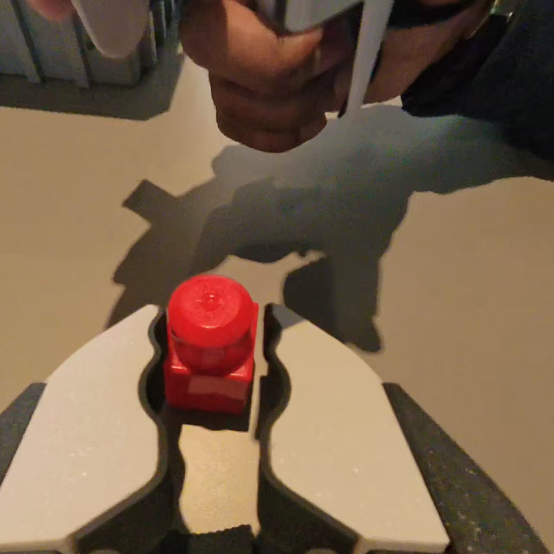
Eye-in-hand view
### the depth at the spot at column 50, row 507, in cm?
5.7 centimetres.

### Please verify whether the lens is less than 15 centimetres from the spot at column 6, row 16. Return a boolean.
False

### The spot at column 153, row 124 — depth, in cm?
26.1 centimetres.

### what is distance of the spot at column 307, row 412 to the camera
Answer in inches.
3.5 inches.

